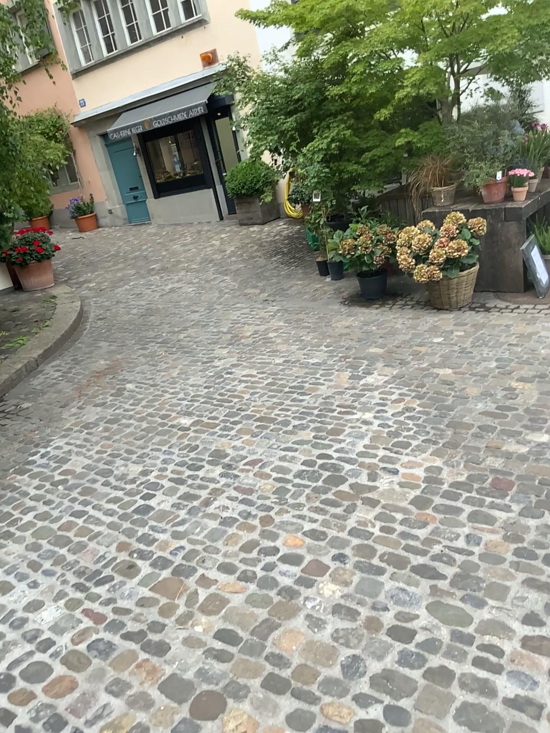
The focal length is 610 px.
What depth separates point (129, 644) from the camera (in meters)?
2.12

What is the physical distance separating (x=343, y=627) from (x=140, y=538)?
42.6 inches

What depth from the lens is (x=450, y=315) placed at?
489 cm

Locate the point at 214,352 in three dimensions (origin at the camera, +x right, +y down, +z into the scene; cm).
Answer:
(-48, -5, 498)

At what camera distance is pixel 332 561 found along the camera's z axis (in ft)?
7.69

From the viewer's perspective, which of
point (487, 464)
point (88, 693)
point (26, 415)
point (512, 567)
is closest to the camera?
point (88, 693)

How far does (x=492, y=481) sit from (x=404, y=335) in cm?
207

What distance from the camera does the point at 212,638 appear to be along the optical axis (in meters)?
2.07

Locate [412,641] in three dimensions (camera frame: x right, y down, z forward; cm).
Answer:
(44, 89, 191)

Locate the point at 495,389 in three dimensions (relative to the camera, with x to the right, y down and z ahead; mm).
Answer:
(1266, 177, 3473)

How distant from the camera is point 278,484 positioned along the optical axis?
293cm

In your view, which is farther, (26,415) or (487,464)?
(26,415)

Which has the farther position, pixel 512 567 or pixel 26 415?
pixel 26 415

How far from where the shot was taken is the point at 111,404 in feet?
14.2

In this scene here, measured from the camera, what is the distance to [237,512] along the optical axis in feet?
9.06

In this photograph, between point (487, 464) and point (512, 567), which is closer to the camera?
point (512, 567)

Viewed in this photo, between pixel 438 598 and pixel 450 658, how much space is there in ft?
0.85

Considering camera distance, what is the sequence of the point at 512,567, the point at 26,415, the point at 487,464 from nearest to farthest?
the point at 512,567 → the point at 487,464 → the point at 26,415

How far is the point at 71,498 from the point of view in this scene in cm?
317

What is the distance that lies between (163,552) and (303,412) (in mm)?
1332

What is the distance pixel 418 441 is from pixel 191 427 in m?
1.39

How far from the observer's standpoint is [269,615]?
2.13 metres

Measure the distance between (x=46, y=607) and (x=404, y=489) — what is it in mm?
1560
